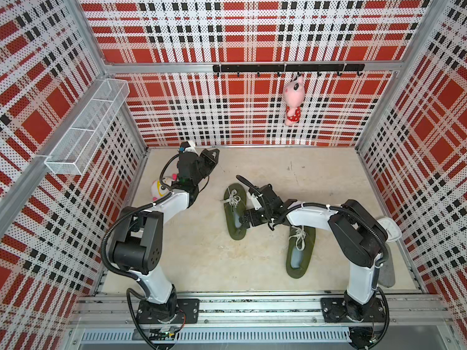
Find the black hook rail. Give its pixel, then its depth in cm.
(318, 69), 91.6 cm
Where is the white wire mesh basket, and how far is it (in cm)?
(70, 156), 69.3 cm
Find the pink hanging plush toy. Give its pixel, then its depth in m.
(294, 88), 0.918 m
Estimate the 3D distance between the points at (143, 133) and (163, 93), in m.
0.284
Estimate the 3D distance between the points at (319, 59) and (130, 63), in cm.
75.5
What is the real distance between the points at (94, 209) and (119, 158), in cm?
27.6
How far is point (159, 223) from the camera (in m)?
0.499
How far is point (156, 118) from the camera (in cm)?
113.7
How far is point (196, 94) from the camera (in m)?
1.035
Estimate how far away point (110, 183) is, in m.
0.983
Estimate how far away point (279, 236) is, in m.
0.918
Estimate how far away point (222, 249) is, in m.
0.889
